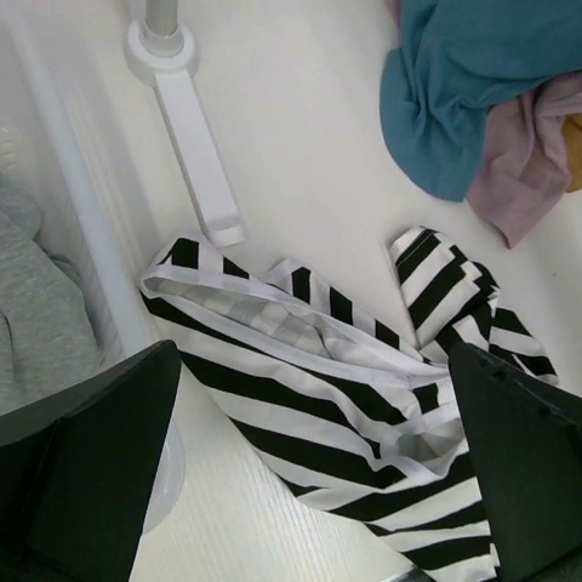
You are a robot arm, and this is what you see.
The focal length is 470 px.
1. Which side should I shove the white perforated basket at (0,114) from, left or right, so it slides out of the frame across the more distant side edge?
left
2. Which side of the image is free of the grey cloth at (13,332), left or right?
right
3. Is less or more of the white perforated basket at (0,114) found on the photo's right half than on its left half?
less
